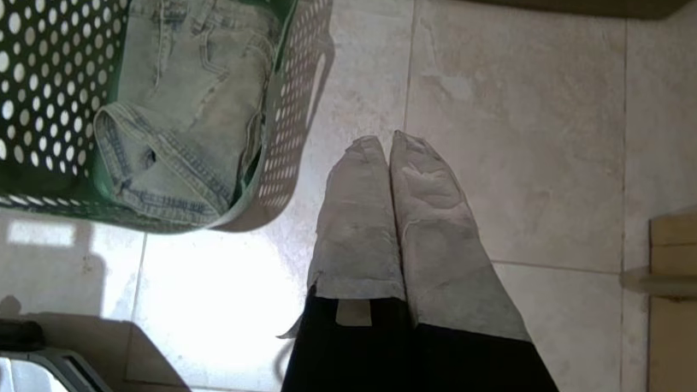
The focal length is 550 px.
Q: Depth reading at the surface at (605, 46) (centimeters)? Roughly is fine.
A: 83 cm.
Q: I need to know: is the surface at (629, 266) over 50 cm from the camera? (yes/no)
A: Yes.
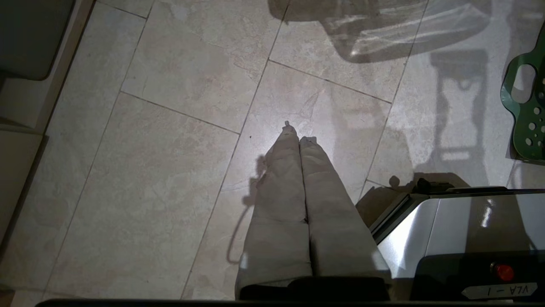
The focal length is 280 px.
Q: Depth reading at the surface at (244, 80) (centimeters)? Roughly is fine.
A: 72 cm.
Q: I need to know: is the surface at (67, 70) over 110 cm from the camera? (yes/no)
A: No.
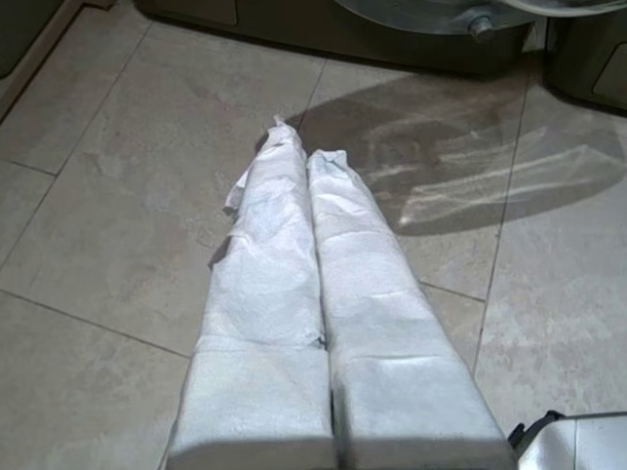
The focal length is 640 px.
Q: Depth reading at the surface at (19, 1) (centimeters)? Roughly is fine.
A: 97 cm.
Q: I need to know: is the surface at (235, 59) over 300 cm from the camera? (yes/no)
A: No.
